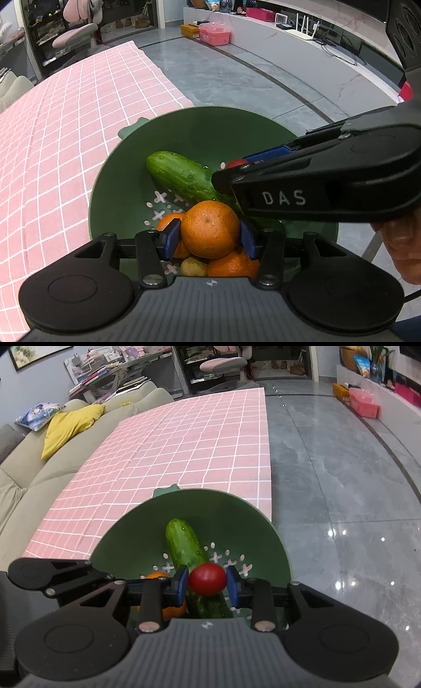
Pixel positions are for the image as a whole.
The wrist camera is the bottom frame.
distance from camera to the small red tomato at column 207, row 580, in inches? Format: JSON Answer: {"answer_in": 5.1}
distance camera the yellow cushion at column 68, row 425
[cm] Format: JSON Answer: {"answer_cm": 91.8}
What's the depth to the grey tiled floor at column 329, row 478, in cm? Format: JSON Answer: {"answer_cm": 78.6}
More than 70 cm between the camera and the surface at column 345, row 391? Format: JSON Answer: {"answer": true}
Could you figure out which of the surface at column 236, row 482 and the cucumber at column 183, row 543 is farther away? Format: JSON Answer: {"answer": "surface at column 236, row 482"}
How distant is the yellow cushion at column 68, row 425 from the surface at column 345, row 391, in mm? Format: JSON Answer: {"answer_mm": 2266}
